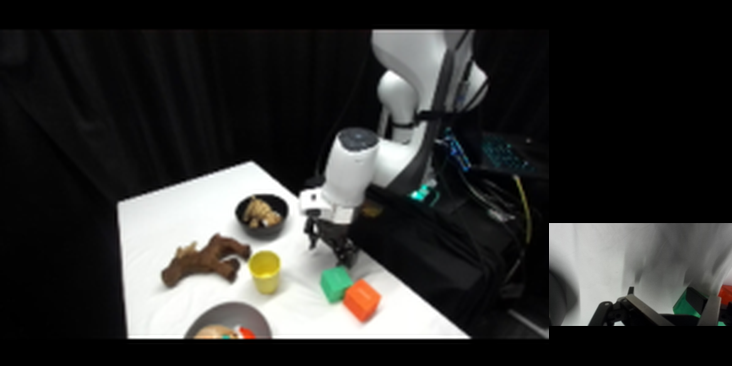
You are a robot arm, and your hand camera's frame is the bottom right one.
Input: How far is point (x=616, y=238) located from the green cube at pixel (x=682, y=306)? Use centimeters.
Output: That's roughly 16.7 cm.
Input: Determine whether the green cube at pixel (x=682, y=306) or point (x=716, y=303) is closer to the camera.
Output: Point (x=716, y=303) sits closer.
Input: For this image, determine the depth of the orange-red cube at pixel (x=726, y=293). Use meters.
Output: That's 0.167 m.
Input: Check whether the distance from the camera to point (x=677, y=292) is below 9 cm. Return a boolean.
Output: false
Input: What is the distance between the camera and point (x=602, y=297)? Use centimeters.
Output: Its depth is about 20.0 cm.
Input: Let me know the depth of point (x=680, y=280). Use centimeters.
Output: Estimated at 17.8 cm.
